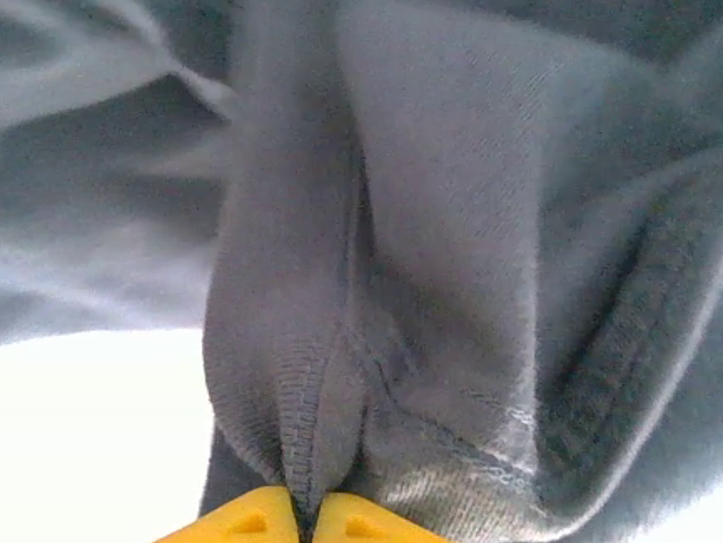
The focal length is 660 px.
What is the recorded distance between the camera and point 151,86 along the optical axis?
176 millimetres

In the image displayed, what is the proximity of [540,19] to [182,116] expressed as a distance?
0.322 feet

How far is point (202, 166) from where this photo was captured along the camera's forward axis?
182 millimetres

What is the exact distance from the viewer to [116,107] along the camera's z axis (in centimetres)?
17.5

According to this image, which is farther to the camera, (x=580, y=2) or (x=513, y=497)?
(x=580, y=2)

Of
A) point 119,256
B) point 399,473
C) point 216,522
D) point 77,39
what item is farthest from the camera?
point 119,256

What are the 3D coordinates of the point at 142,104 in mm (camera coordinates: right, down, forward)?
(-60, -46, 176)

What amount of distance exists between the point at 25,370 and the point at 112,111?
3.32 inches

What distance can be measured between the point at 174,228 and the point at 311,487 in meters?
0.113

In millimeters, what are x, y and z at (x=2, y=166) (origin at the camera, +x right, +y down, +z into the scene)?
(-98, -29, 172)

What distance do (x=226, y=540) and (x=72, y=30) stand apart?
139mm

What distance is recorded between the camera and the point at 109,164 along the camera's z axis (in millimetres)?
178

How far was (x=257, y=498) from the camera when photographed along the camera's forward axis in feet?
0.284

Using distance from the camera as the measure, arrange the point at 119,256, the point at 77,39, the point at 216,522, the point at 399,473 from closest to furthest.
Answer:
the point at 216,522
the point at 399,473
the point at 77,39
the point at 119,256

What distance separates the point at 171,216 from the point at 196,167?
0.051 feet

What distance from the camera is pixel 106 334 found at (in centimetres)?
19.5

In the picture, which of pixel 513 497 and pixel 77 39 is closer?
pixel 513 497

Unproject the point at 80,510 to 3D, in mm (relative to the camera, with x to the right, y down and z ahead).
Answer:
(-90, 77, 202)

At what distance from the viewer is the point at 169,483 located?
20.4 centimetres

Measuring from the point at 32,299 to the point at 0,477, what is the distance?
6.0 centimetres

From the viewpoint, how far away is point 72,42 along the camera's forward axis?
0.531 feet

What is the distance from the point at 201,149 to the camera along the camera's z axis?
0.181 m
